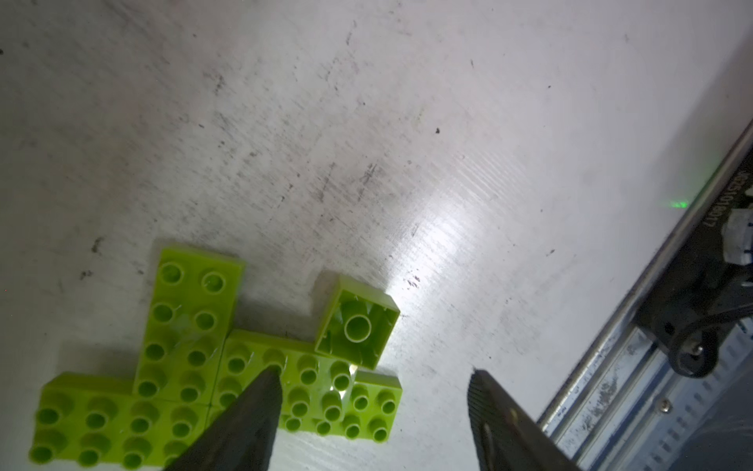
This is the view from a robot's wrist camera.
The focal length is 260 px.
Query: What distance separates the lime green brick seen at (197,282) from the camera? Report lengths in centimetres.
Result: About 11.0 centimeters
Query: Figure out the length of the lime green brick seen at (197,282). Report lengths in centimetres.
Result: About 6.5 centimeters
